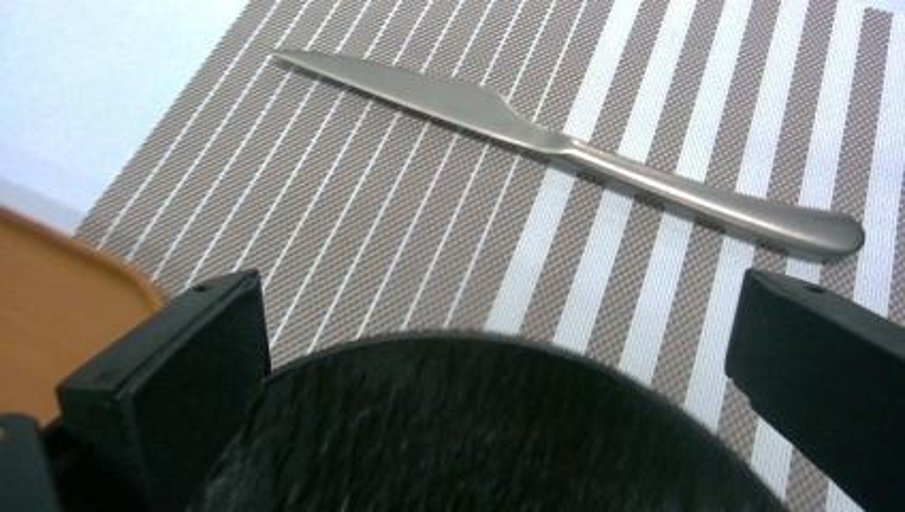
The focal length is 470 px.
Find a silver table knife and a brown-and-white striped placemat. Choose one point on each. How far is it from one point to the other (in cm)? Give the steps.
Silver table knife: pixel (820, 233), depth ≈ 16.2 cm
Brown-and-white striped placemat: pixel (406, 227), depth ≈ 16.9 cm
Offset in the image plane ≈ 14.6 cm
Depth offset = 16.9 - 16.2 = 0.7 cm
Straight-line distance = √(offset in the image plane² + depth offset²) = √(14.6² + 0.7²) = 14.6 cm
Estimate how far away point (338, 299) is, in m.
0.160
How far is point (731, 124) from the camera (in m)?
0.182
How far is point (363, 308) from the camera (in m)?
0.159
